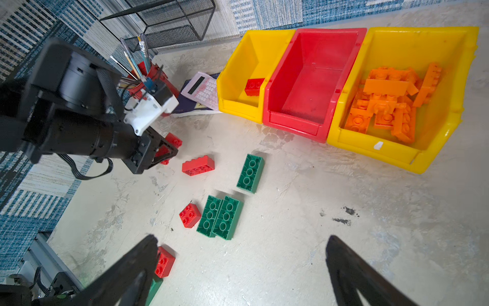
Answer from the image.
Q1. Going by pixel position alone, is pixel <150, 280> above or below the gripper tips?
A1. In the photo, pixel <150, 280> is below the gripper tips.

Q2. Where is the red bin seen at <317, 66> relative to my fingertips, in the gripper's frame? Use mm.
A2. It's 169 millimeters to the right, 71 millimeters up and 346 millimeters forward.

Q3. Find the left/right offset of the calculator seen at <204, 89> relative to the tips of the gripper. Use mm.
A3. That's 94 millimeters to the left.

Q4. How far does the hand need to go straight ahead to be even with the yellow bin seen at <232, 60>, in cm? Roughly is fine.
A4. About 36 centimeters along the axis.

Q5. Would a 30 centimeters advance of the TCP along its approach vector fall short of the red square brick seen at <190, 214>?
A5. no

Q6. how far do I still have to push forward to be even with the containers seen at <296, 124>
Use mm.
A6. Roughly 226 millimeters.

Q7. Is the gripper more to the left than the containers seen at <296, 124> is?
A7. yes

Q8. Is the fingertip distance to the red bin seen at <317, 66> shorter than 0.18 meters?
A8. no

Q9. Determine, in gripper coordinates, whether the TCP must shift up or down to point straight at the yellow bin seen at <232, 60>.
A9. The gripper should go up.

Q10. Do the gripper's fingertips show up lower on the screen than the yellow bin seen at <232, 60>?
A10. Yes.

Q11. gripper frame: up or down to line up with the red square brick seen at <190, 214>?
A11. Move down.

